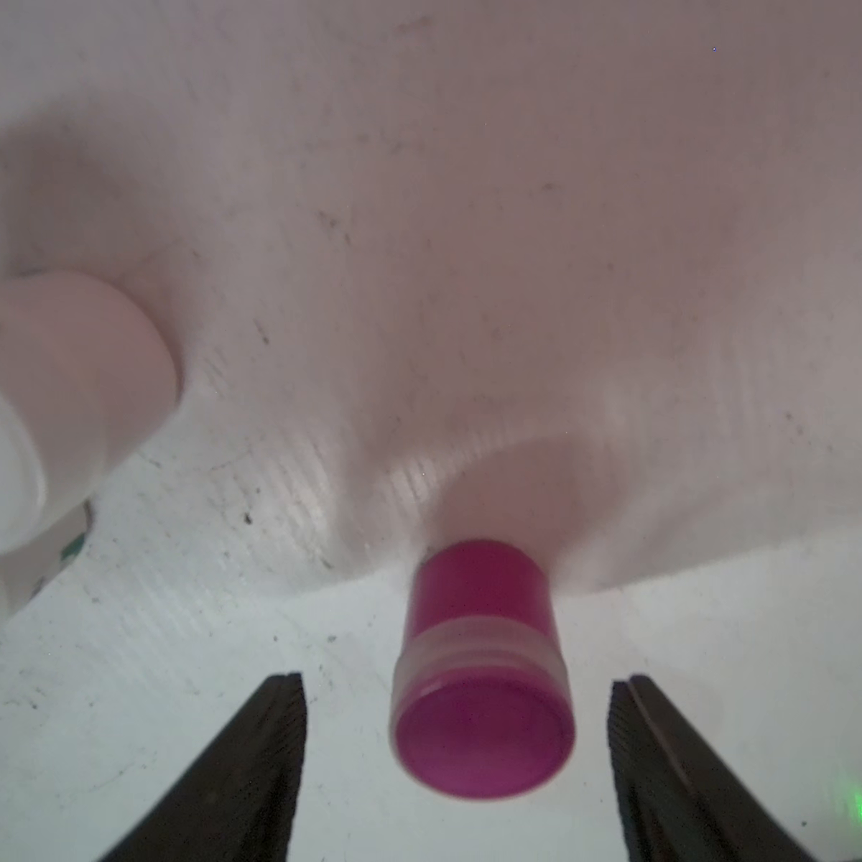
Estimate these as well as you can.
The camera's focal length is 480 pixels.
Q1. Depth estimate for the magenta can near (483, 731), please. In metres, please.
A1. Approximately 0.085 metres.

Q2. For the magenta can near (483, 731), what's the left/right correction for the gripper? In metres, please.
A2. It's 0.002 metres right.

